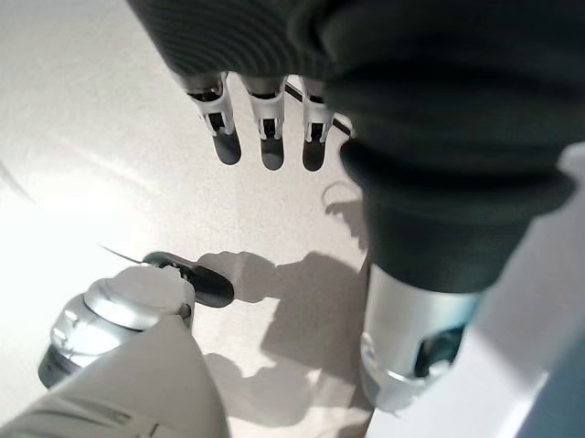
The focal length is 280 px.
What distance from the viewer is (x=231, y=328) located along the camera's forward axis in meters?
0.632

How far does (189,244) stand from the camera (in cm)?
61.8

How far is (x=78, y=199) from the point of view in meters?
0.566

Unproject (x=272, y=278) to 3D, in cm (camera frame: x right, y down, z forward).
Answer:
(-3.6, 9.0, 65.8)

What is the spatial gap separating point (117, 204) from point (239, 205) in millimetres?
251

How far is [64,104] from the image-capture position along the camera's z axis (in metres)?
0.569

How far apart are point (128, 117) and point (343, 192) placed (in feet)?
1.673

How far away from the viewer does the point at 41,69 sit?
56.1 cm

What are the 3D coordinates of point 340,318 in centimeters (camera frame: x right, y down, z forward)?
(12.9, 19.2, 68.6)

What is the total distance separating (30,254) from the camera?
535 mm

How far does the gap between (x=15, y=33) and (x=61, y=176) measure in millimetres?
298

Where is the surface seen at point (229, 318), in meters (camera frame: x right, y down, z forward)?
(-0.132, 0.177, 0.633)

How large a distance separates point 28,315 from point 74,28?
586mm

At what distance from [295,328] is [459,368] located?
0.331m

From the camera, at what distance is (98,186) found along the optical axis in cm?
57.7

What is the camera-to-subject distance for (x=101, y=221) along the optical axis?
57.4cm

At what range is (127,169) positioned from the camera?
1.948ft

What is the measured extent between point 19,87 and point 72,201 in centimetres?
24.3
